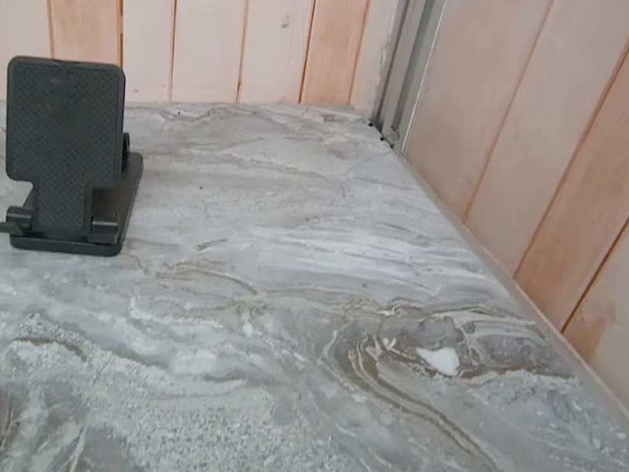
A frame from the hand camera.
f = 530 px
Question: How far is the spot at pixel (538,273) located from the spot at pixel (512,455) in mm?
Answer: 169 mm

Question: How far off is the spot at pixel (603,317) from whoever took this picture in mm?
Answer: 367 mm

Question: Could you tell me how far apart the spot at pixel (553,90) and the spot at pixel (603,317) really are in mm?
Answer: 141 mm

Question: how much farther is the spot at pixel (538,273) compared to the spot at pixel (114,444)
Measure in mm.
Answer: 188 mm

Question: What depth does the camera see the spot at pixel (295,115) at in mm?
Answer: 528 mm

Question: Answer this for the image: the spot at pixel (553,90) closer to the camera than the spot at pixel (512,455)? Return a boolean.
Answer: False

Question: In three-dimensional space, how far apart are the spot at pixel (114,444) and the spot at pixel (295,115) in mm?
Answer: 369 mm

